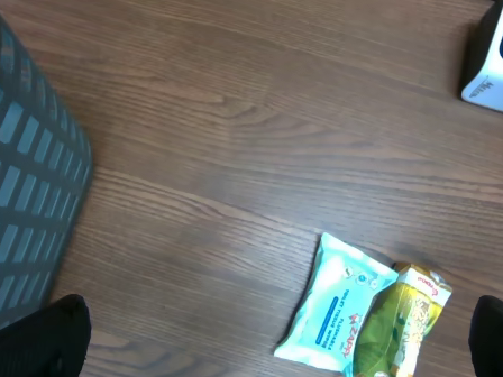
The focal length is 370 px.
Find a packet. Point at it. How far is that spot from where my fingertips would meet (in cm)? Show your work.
Where the fingertips would meet: at (271, 316), depth ~ 9.5 cm
Packet: at (348, 277), depth ~ 37.3 cm
Forward = object depth - fingertip depth = 37.3 - 9.5 = 27.8 cm
Right of the fingertips ~ 7.6 cm
Down from the fingertips ~ 5.8 cm
Straight-line distance = sqrt(forward**2 + right**2 + down**2) = sqrt(27.8**2 + 7.6**2 + 5.8**2) = 29.4 cm
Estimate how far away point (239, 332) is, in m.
0.377
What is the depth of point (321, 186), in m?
0.418
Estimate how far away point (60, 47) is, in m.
0.425
